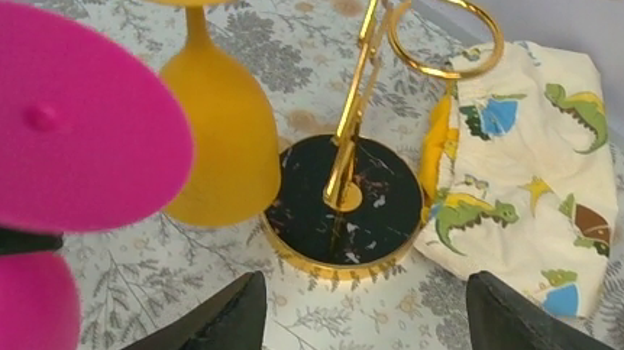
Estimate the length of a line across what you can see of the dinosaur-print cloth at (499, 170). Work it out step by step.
Actual span ≈ 18.7 cm
Edges: (425, 156), (616, 193)
Apparent span = √((616 - 425)² + (193 - 156)²) = 195 px
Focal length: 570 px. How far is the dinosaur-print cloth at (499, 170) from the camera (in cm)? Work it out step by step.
Depth = focal length × actual span / apparent span = 570 × 18.7 / 195 = 54.7 cm
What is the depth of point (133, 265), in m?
0.482
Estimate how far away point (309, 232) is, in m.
0.501
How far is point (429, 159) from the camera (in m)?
0.553
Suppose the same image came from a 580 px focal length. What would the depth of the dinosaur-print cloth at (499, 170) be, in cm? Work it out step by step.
Depth = focal length × actual span / apparent span = 580 × 18.7 / 195 = 55.6 cm
